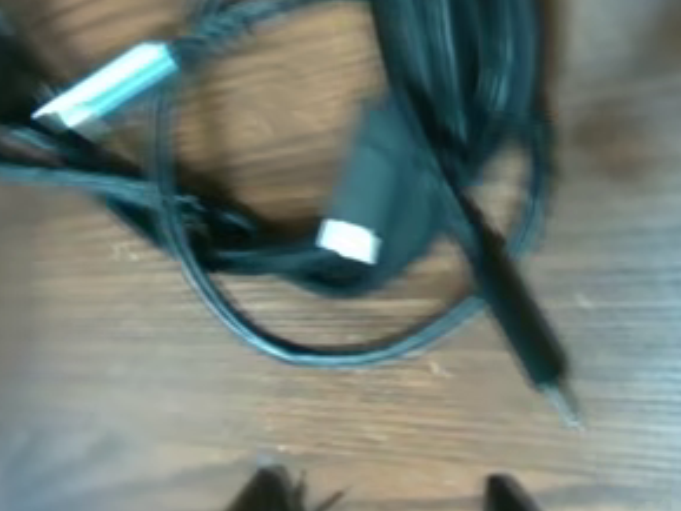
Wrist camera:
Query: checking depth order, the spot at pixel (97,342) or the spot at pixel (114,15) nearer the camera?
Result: When the spot at pixel (97,342) and the spot at pixel (114,15) are compared by distance to the camera, the closer is the spot at pixel (114,15).
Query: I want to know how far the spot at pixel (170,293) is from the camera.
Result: The depth of the spot at pixel (170,293) is 21.7 centimeters.
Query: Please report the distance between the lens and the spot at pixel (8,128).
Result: The spot at pixel (8,128) sits 17.9 centimeters from the camera.
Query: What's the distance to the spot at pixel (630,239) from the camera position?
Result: Looking through the camera, the spot at pixel (630,239) is about 13.5 centimeters away.
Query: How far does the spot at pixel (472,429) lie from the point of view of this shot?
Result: The depth at the spot at pixel (472,429) is 18.0 centimeters.
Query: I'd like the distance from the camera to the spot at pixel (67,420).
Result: The spot at pixel (67,420) has a depth from the camera of 29.1 centimeters.
